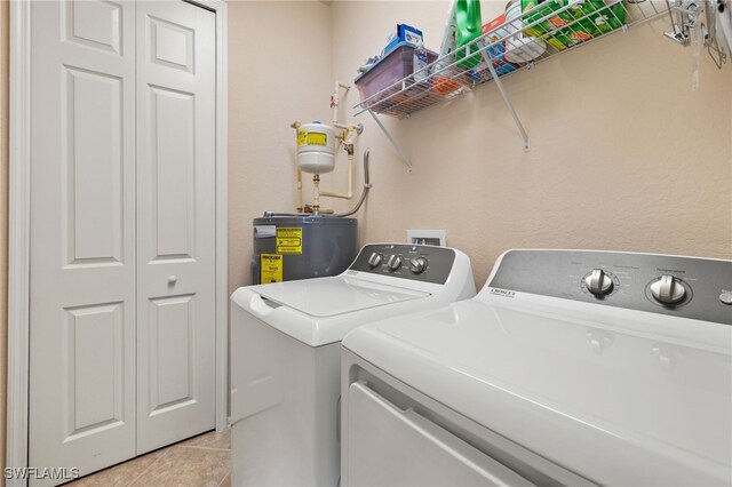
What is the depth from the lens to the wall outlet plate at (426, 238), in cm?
149.3
